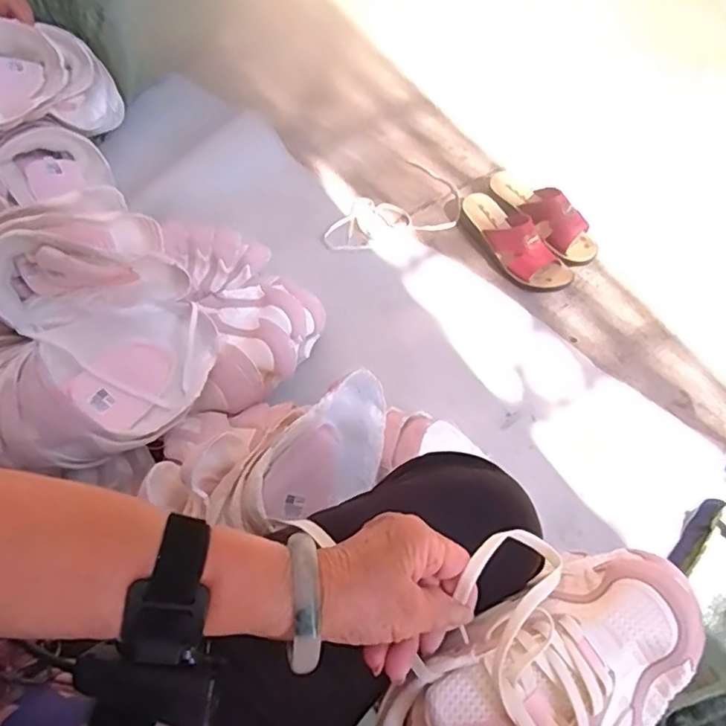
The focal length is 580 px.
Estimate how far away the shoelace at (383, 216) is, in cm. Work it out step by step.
Edges: (323, 232), (462, 199)
True span ≈ 25.5 cm
Span in the image = √((462 − 323)² + (232 − 199)²) = 143 px
Depth = focal length × true span / span in the image = 580 × 25.5 / 143 = 103.4 cm
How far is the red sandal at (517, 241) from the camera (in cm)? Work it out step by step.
Edges: (472, 193), (556, 290)
True span ≈ 21.4 cm
Span in the image = √((556 − 472)² + (290 − 193)²) = 128 px
Depth = focal length × true span / span in the image = 580 × 21.4 / 128 = 97.0 cm
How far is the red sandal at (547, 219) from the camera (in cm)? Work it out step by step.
Edges: (499, 169), (593, 259)
True span ≈ 22.6 cm
Span in the image = √((593 − 499)² + (259 − 169)²) = 130 px
Depth = focal length × true span / span in the image = 580 × 22.6 / 130 = 100.8 cm
